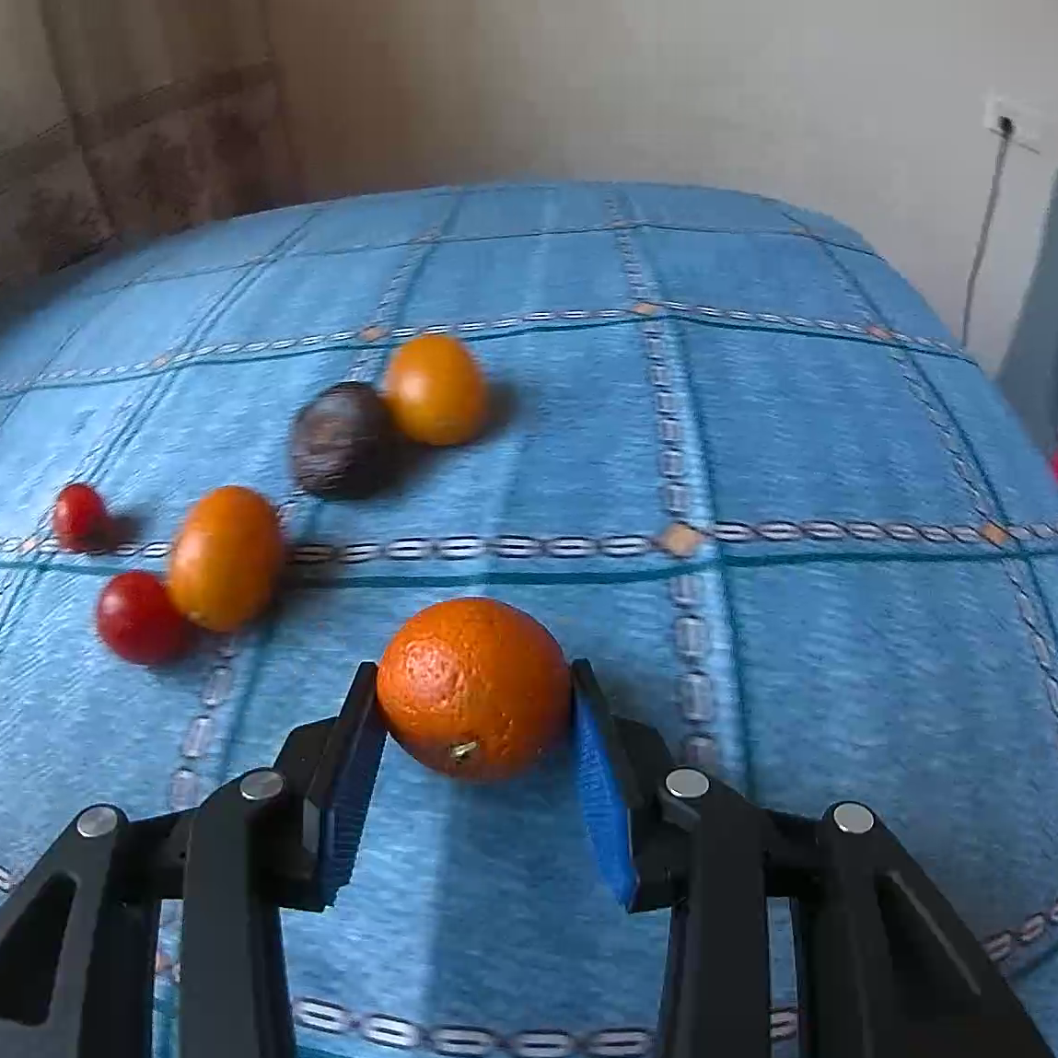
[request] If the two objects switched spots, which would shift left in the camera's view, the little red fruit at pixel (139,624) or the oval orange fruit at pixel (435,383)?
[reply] The oval orange fruit
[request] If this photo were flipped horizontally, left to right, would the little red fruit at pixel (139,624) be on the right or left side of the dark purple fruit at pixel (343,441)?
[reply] Right
